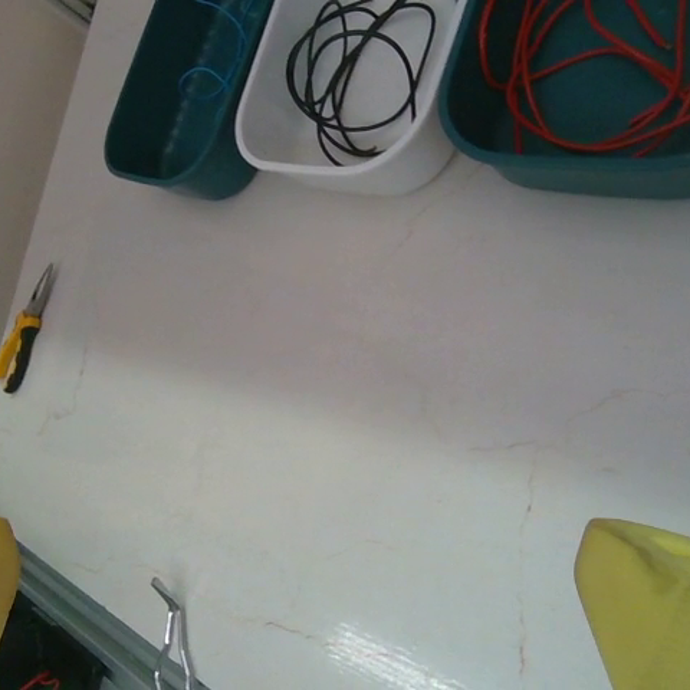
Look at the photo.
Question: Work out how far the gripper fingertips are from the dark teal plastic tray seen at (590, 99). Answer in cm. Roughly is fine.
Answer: About 34 centimetres.

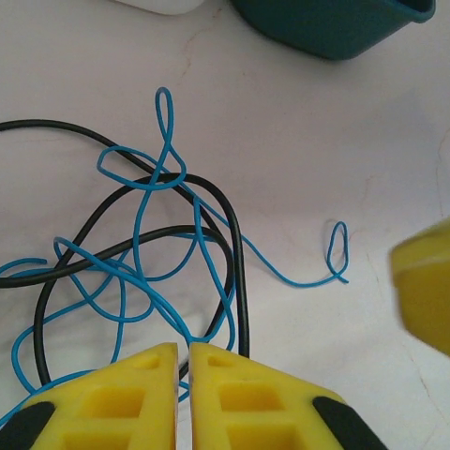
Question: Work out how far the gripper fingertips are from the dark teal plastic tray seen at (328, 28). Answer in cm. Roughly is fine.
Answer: About 25 centimetres.

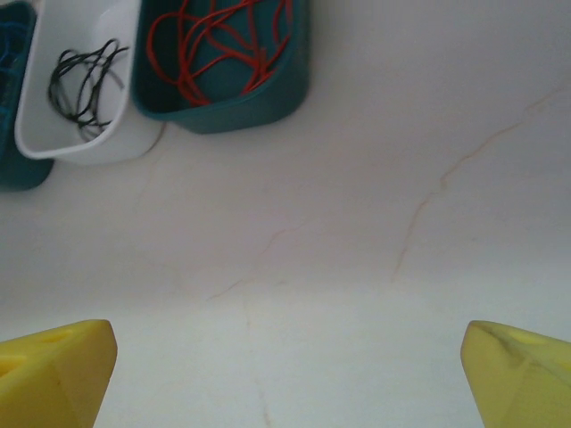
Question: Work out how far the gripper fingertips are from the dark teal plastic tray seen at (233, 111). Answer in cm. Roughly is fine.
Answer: About 22 centimetres.

